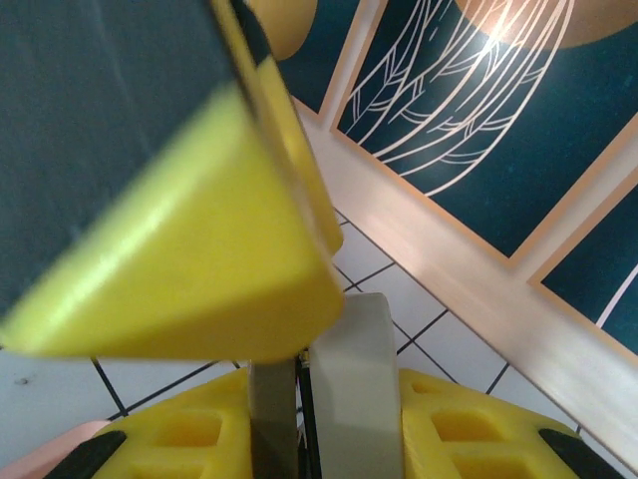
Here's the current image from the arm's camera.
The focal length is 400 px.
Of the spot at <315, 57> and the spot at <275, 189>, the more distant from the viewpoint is the spot at <315, 57>.
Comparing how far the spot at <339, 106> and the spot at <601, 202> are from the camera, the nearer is the spot at <601, 202>.
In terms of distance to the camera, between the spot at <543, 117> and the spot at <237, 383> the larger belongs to the spot at <543, 117>.
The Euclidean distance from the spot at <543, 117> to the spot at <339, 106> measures 28 cm.
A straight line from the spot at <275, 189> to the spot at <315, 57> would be 62 cm long.
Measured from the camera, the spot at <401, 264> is 58 cm away.
